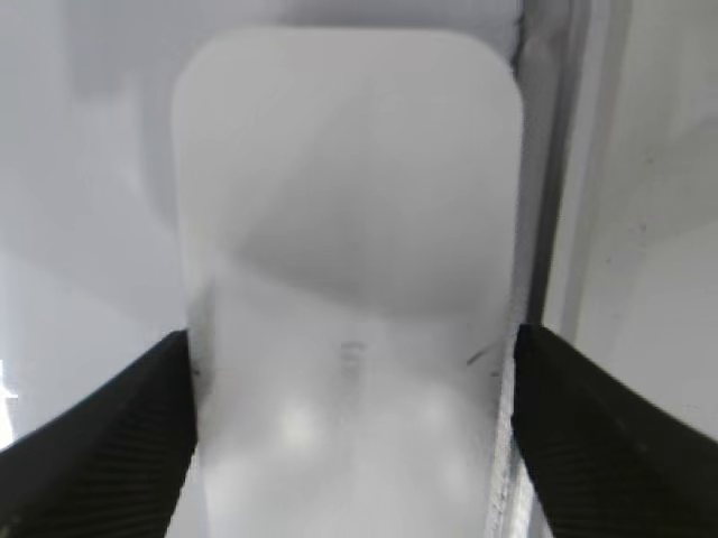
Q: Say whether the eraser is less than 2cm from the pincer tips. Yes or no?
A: No.
